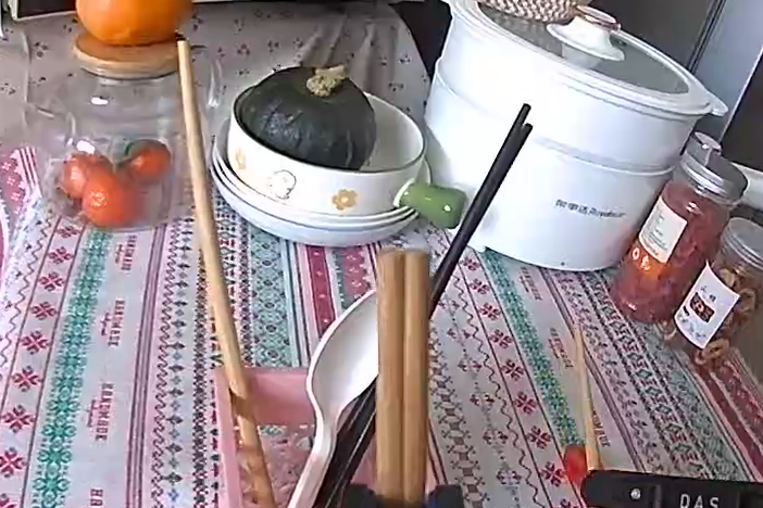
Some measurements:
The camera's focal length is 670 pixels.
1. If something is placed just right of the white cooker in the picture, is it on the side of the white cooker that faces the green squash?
no
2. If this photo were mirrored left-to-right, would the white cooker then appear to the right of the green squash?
no
